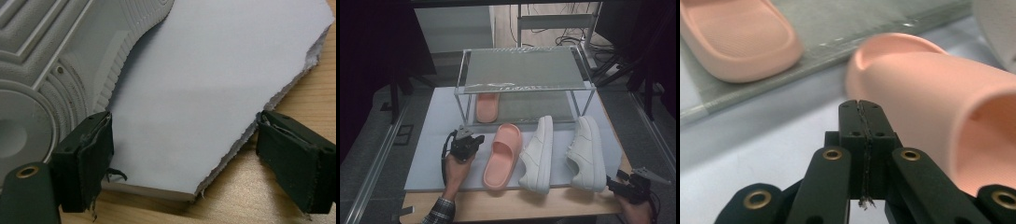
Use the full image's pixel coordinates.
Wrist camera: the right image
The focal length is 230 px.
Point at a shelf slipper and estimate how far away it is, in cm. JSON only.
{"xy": [734, 35], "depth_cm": 19.2}
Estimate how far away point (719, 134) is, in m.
0.174
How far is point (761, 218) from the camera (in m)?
0.054
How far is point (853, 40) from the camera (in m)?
0.253
